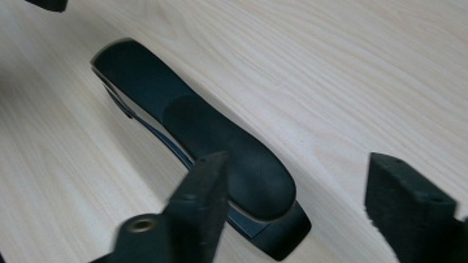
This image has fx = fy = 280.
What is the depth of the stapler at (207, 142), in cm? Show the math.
True size ≈ 23.0 cm
Endpoints: (113, 43), (300, 240)
Apparent size = sqrt((300 - 113)^2 + (240 - 43)^2) = 272 px
Distance from the camera = focal length * true size / apparent size = 280 * 23.0 / 272 = 23.7 cm
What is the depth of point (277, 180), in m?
0.186
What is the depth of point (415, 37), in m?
0.294
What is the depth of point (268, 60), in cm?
29.1
